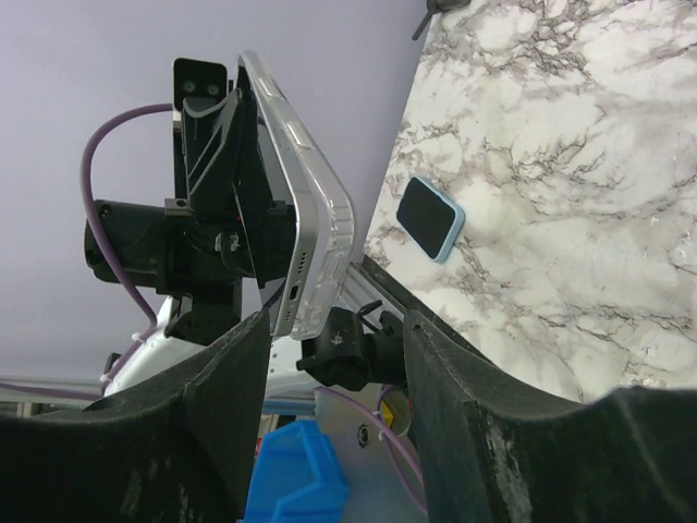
<question>How should I move, left or right, to get my gripper in line with the phone at x=431, y=218?</question>
<answer>right</answer>
<question>how far away is the phone at x=431, y=218 from the camera in this shot
No need to be exact.</question>
<answer>56 cm</answer>
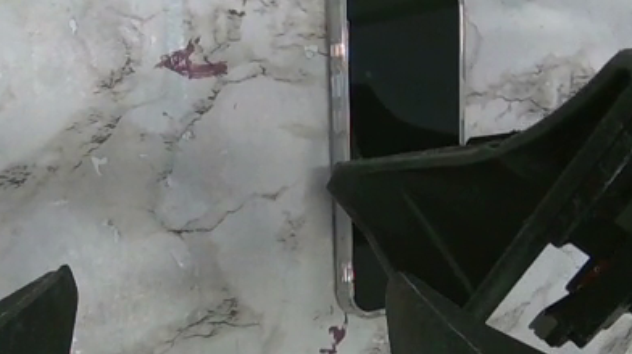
<question>How should I move, left or right, to get my gripper in line with the phone at x=394, y=15?</question>
<answer>right</answer>
<question>how far away is the phone at x=394, y=15 from the camera in this shot
No need to be exact.</question>
<answer>27 cm</answer>
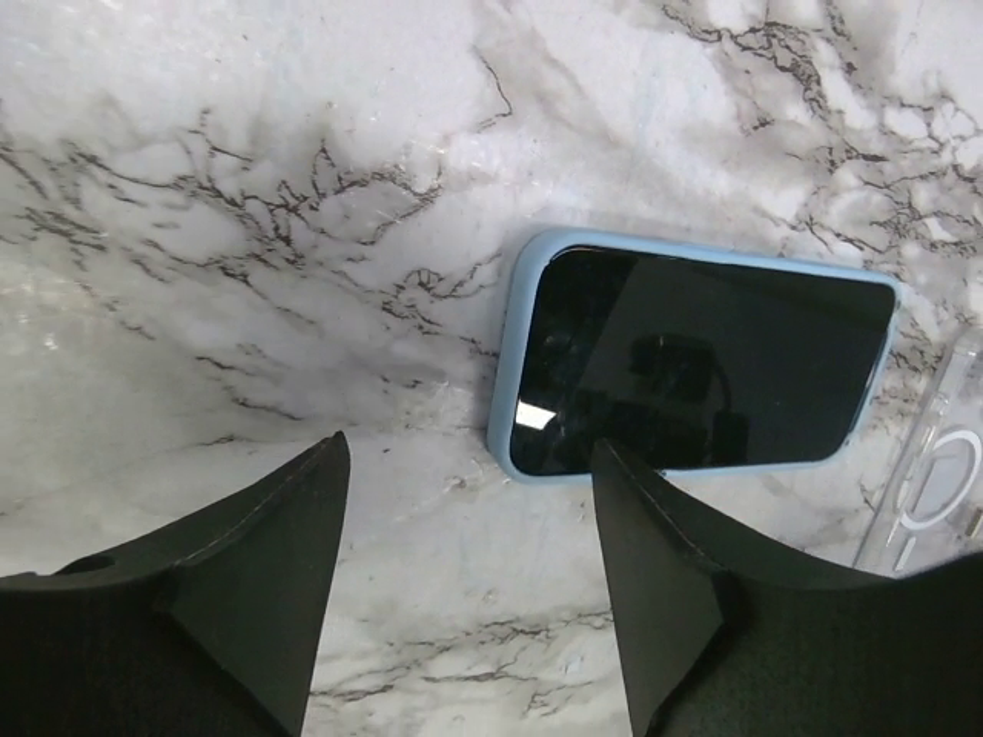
<question>How should I move, left or right, to get my gripper in line with the phone at x=711, y=360?</question>
<answer>right</answer>
<question>how far away is the light blue case at x=547, y=244 from the camera in this shot
No need to be exact.</question>
<answer>16 cm</answer>
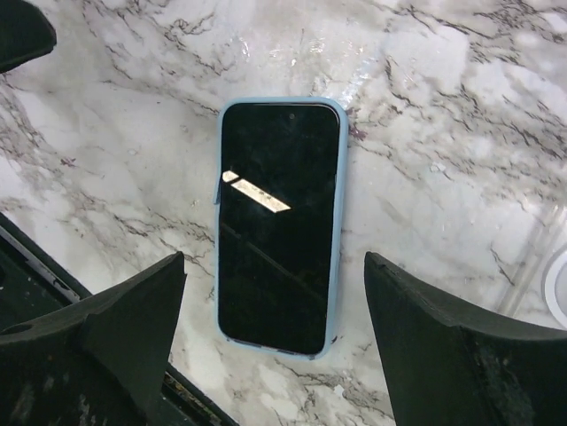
<question>How should I move, left or right, to get my gripper in line with the light blue case at x=343, y=120?</question>
<answer>right</answer>
<question>how far away is the light blue case at x=343, y=120 from the camera in this shot
No need to be exact.</question>
<answer>18 cm</answer>
